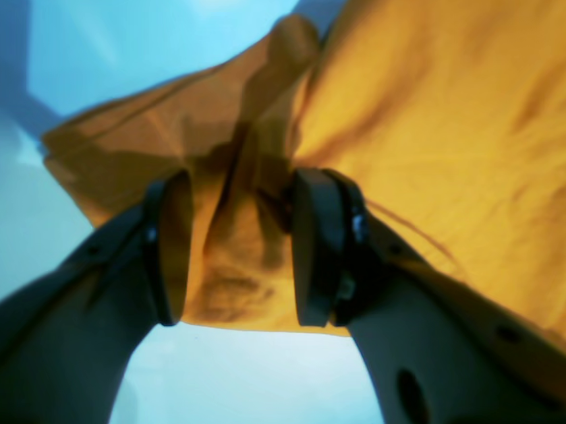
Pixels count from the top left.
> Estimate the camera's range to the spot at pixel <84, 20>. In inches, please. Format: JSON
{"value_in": 4.2}
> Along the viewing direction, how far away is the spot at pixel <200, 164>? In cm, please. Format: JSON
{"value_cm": 12.4}
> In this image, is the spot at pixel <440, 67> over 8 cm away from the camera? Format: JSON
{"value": true}
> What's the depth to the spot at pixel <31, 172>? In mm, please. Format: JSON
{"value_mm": 118}
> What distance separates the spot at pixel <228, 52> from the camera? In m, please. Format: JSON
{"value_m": 0.124}
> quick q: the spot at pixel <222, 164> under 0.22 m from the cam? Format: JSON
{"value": true}
